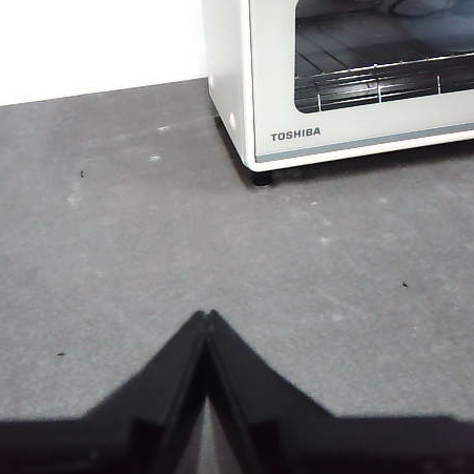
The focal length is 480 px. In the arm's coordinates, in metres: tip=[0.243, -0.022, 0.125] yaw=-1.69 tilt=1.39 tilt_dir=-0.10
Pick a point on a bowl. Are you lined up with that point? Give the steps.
Bowl: pixel (466, 7)
Where the gripper would land, going straight down: below the picture
Offset right in the picture ≈ 0.199 m
Offset up in the picture ≈ 0.308 m
Picture right, in the arm's axes = (cos(yaw), sin(yaw)) = (cos(-1.69), sin(-1.69)) = (-0.119, -0.993)
Picture up, in the arm's axes = (-sin(yaw), cos(yaw)) = (0.993, -0.119)
Move = offset right × picture right + offset up × picture up = 0.199 × (-0.119, -0.993) + 0.308 × (0.993, -0.119) = (0.282, -0.234) m
Goal = tip + move = (0.243, -0.022) + (0.282, -0.234) = (0.525, -0.256) m
Distance to move = √(0.282² + (-0.234)²) = 0.366 m
Lined up (within 0.02 m)? 0.366 ≥ 0.02, so no
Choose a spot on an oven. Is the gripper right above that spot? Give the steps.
Oven: pixel (366, 70)
Where the gripper would land, going straight down: below the picture
Offset right in the picture ≈ 0.124 m
Offset up in the picture ≈ 0.296 m
Picture right, in the arm's axes = (cos(yaw), sin(yaw)) = (cos(-1.69), sin(-1.69)) = (-0.119, -0.993)
Picture up, in the arm's axes = (-sin(yaw), cos(yaw)) = (0.993, -0.119)
Move = offset right × picture right + offset up × picture up = 0.124 × (-0.119, -0.993) + 0.296 × (0.993, -0.119) = (0.279, -0.158) m
Goal = tip + move = (0.243, -0.022) + (0.279, -0.158) = (0.522, -0.180) m
Distance to move = √(0.279² + (-0.158)²) = 0.321 m
Lined up (within 0.02 m)? 0.321 ≥ 0.02, so no
